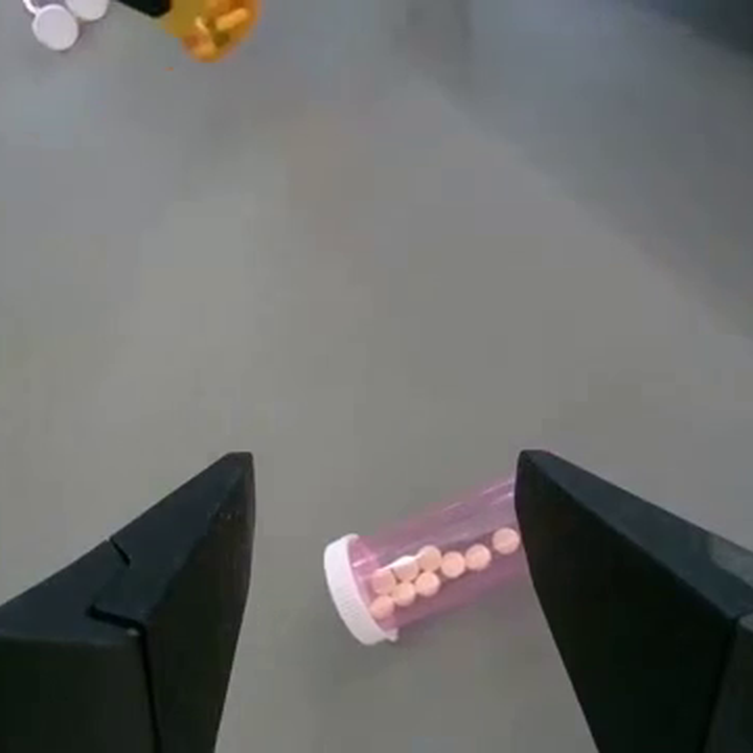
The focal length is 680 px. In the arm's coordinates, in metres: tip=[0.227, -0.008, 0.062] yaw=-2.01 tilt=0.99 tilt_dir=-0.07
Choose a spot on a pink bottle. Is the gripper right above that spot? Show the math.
Pink bottle: at (419, 565)
Going straight down, the gripper lands at: (537, 594)
Error right in the picture: about -0.024 m
Error up in the picture: about 0.006 m
Picture right, in the arm's axes = (cos(yaw), sin(yaw)) = (cos(-2.01), sin(-2.01)) = (-0.425, -0.905)
Picture up, in the arm's axes = (-sin(yaw), cos(yaw)) = (0.905, -0.425)
Move = error right * picture right + error up * picture up = -0.024 * (-0.425, -0.905) + 0.006 * (0.905, -0.425) = (0.016, 0.019) m
Target = tip + move = (0.227, -0.008) + (0.016, 0.019) = (0.243, 0.011) m
Length of the move = sqrt(0.016^2 + 0.019^2) = 0.025 m
Lined up (within 0.02 m)? 0.025 >= 0.02, so no
